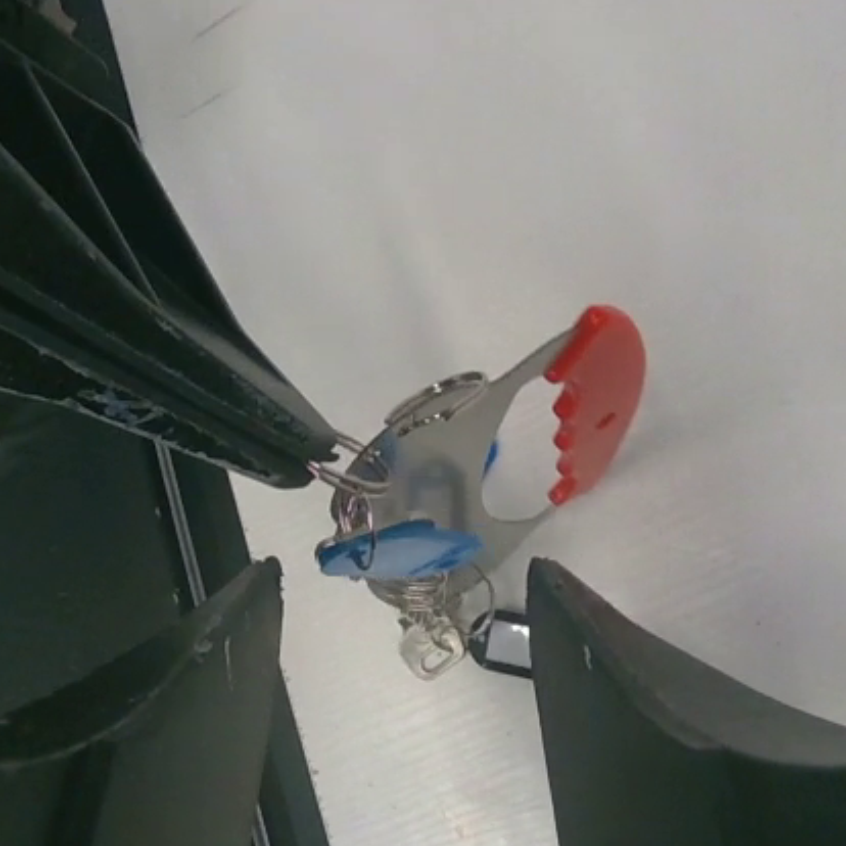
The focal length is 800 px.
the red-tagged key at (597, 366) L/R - right
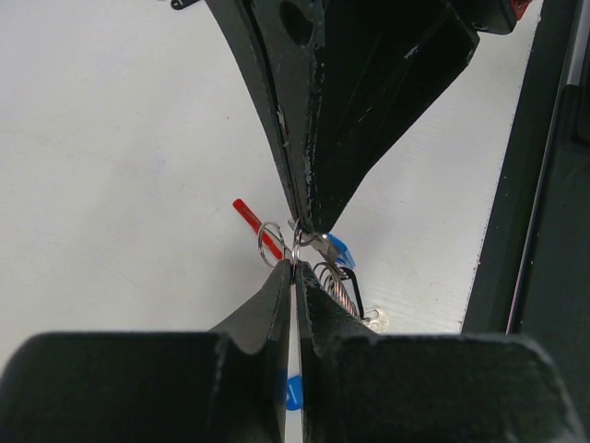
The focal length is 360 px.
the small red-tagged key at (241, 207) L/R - left
